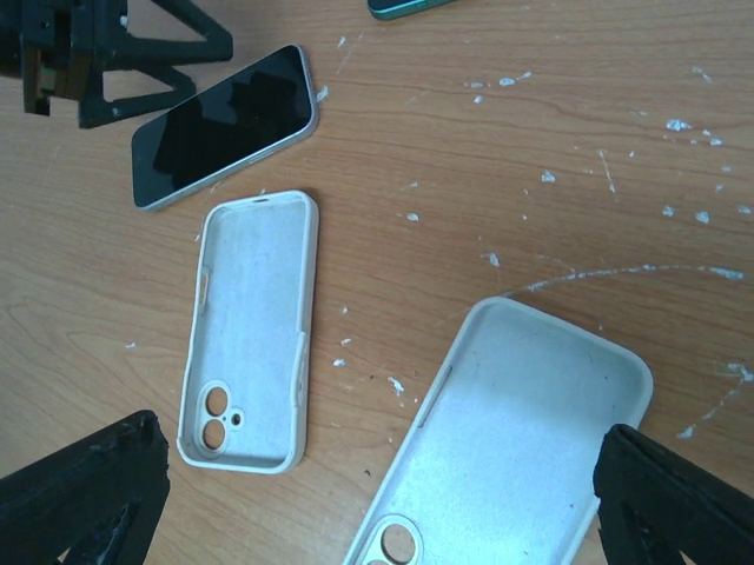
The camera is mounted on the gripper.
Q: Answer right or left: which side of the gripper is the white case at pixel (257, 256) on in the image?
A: left
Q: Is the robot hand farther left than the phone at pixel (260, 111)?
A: no
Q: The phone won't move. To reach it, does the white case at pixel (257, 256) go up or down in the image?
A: up
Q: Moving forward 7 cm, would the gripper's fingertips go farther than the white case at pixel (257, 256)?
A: no
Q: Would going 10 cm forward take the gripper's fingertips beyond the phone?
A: no
